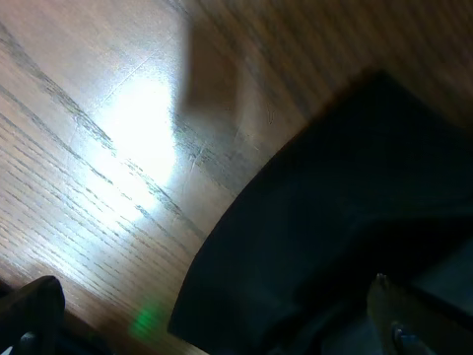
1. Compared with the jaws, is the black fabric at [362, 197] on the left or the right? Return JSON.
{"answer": "right"}
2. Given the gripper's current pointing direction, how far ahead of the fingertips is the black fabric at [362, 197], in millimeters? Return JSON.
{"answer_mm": 68}
